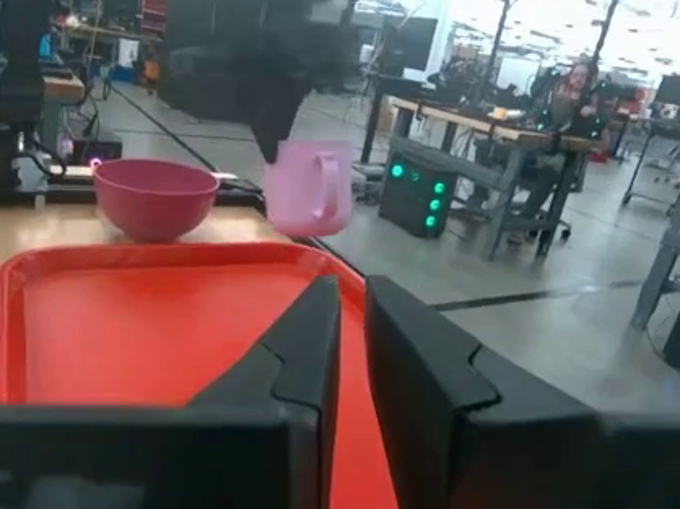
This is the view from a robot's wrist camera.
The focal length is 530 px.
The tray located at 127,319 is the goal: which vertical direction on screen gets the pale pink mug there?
down
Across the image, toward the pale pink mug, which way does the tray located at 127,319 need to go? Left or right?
right
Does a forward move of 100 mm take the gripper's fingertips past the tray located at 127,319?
no
